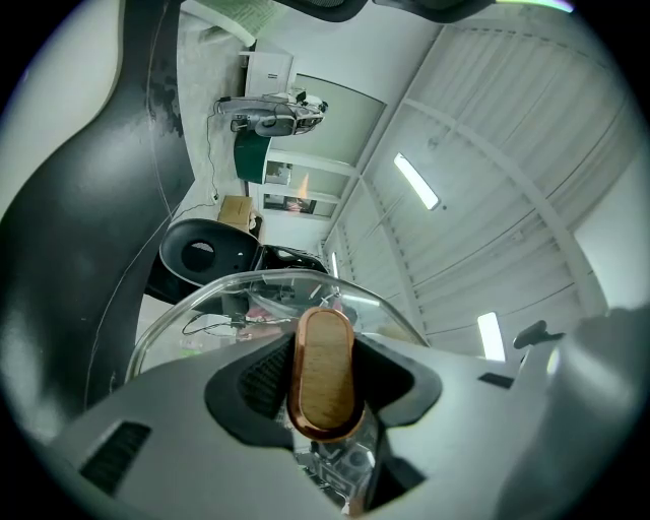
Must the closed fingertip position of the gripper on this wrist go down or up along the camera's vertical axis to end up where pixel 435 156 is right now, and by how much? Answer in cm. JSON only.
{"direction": "up", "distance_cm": 149.7}

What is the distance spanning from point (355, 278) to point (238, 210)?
9.689 ft

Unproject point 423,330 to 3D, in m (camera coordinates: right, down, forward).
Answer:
(1.380, 1.029, 1.787)

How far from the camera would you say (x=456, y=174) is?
1413 mm

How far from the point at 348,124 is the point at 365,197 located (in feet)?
5.476

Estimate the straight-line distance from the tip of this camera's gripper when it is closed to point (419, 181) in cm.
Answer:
221.2

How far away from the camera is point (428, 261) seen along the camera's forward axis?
189.2 centimetres

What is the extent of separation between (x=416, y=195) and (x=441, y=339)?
2.099 metres

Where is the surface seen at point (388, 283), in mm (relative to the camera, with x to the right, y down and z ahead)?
(1182, 495, 2646)

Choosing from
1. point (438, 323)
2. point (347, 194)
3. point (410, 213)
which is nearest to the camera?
point (438, 323)

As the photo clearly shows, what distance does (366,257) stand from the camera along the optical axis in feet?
11.135

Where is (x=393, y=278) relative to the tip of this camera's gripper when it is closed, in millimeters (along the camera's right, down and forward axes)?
(1217, 333, 2420)

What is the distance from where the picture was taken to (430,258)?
73.17 inches

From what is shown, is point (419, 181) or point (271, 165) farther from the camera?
point (271, 165)

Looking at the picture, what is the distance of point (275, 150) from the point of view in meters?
2.794

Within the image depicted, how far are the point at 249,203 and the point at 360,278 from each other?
9.187ft

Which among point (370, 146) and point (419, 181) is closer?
point (419, 181)

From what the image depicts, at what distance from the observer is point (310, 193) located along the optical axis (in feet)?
12.762

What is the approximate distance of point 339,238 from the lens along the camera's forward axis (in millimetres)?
4426

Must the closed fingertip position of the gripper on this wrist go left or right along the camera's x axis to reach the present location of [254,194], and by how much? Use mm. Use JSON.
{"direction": "left", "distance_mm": 1812}

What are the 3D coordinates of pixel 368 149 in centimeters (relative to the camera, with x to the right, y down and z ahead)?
(98.9, -239.0, 292.9)

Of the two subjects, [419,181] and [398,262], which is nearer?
[419,181]

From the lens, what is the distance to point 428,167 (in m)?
1.821

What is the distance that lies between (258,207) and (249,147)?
2.062 m

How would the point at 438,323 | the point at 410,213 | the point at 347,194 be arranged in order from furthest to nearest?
the point at 347,194 → the point at 410,213 → the point at 438,323

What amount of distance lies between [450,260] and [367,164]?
2.810 meters

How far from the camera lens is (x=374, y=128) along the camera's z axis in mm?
2524
